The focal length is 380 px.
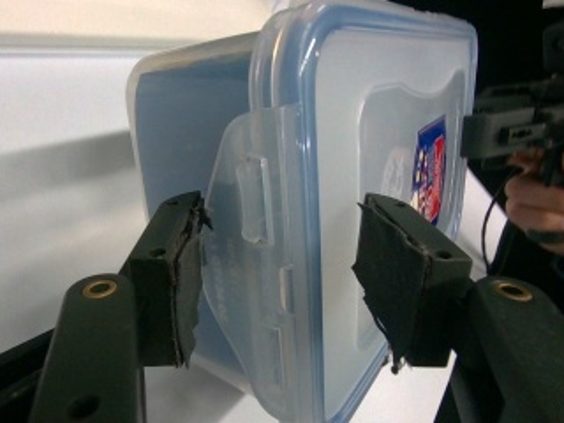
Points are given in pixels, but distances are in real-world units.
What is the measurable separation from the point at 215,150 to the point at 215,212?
0.063ft

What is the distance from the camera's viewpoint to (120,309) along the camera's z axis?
0.063 m

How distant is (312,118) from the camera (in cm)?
9.2

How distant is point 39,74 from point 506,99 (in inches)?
11.57

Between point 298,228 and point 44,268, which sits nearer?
point 298,228

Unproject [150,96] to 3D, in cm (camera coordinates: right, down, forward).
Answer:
(-4.7, -4.1, 13.3)

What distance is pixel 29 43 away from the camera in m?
0.190

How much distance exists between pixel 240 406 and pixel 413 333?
0.116 m

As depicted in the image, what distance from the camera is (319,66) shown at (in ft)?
0.305

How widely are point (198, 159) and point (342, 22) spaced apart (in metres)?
0.060

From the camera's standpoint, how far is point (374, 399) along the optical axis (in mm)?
218

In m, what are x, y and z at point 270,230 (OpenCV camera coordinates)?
(-0.003, 0.005, 0.098)

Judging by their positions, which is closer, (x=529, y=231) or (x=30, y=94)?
(x=30, y=94)

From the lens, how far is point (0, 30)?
17.6 cm

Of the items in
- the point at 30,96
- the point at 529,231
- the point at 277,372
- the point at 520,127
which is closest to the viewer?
the point at 277,372

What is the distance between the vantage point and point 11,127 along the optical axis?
0.547ft

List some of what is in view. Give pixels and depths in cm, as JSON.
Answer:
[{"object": "box", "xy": [365, 133], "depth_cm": 13.1}]

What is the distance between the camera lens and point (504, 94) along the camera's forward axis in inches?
11.28
